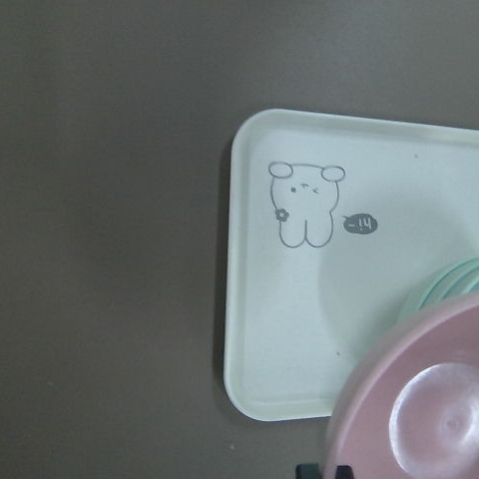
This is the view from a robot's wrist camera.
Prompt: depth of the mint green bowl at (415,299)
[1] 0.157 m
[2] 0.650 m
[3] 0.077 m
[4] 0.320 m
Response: 4

